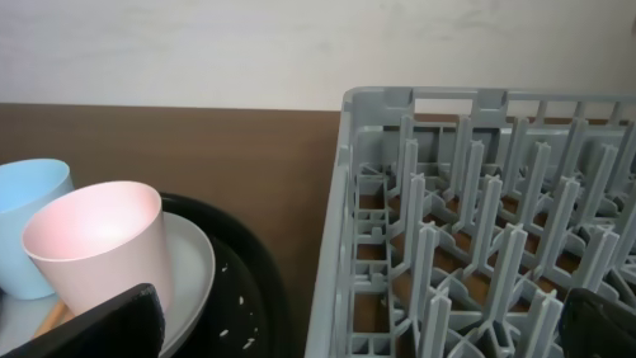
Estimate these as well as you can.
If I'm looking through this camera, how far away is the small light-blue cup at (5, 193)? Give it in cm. 30.5 centimeters.
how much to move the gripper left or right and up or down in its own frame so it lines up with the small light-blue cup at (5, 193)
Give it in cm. 26.3 centimeters left, then 8.1 centimeters down.
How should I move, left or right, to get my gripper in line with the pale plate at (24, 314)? Left.
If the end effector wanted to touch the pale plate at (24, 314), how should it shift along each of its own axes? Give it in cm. 23.4 centimeters left, then 14.9 centimeters down, then 14.2 centimeters forward.
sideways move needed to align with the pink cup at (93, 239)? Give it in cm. 18.2 centimeters left.
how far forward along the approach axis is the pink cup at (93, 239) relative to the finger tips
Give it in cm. 16.0 centimeters.
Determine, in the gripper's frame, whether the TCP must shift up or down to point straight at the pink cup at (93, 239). Down.
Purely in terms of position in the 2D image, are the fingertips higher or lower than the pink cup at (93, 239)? Lower.
